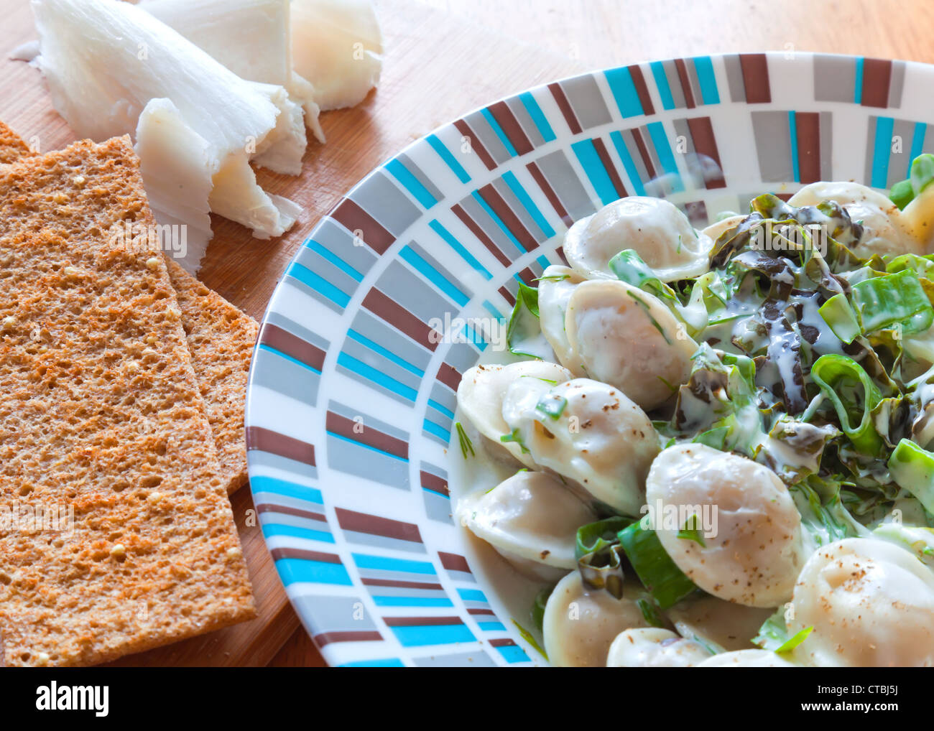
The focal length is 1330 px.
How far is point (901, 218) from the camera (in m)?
0.31
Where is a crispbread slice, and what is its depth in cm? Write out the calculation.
Pixel: (218, 364)
Edges: (174, 261), (243, 484)
Apparent size = √((243 - 174)² + (484 - 261)²) = 233 px
Real size ≈ 5.5 cm
Distance from the camera = focal length × real size / apparent size = 1330 × 5.5 / 233 = 31.4 cm
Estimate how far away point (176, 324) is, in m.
0.31
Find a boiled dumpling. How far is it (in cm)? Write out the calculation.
Pixel: (738, 529)
Edges: (666, 449), (789, 597)
Apparent size = √((789 - 666)² + (597 - 449)²) = 192 px
Real size ≈ 3.5 cm
Distance from the camera = focal length × real size / apparent size = 1330 × 3.5 / 192 = 24.2 cm
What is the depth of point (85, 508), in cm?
27.7
